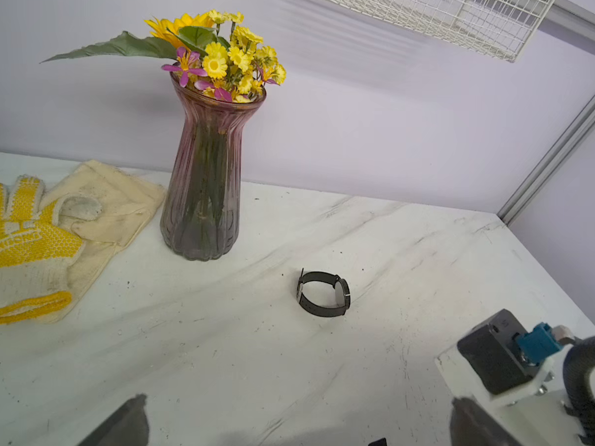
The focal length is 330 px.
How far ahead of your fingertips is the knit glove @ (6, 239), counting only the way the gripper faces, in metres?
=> Roughly 0.246 m.
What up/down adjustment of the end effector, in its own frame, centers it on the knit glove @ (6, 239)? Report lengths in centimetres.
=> It's 7.9 cm down.
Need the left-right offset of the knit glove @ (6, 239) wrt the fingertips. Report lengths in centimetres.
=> Best guess: 31.3 cm to the left.
